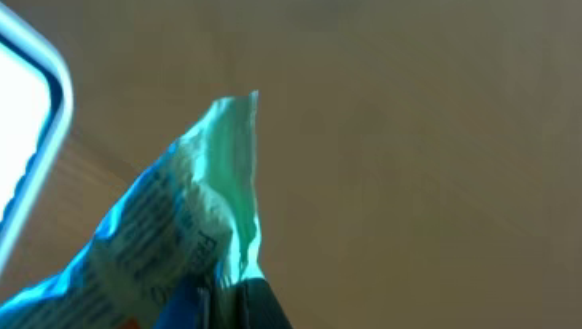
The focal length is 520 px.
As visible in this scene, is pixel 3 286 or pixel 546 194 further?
pixel 546 194

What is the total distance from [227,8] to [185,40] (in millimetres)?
33

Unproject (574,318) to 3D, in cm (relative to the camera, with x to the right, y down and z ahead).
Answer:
(32.6, 17.6, 65.8)

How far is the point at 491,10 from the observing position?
0.858 feet

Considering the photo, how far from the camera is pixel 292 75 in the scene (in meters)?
0.300

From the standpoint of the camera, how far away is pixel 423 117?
1.094 feet

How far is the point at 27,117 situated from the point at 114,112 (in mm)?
143

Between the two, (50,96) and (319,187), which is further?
(319,187)

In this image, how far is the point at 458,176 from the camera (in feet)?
1.288

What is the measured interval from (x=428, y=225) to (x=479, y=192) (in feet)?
0.205

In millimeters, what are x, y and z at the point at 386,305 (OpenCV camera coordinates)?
(108, 161, 630)

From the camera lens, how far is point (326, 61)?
0.290 meters

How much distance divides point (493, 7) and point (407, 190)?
180mm

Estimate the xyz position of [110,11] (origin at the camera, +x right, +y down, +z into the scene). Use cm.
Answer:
(-9.4, -7.9, 25.5)

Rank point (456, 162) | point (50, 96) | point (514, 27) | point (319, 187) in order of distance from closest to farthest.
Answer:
point (50, 96)
point (514, 27)
point (456, 162)
point (319, 187)

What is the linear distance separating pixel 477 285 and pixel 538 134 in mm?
265

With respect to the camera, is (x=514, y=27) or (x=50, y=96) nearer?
(x=50, y=96)

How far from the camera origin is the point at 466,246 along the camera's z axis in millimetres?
493

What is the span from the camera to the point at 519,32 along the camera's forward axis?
275 mm

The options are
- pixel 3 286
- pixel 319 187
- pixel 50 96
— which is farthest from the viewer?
pixel 319 187

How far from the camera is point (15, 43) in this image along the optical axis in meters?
0.175

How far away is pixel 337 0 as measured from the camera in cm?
25.3

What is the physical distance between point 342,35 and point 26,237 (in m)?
0.199
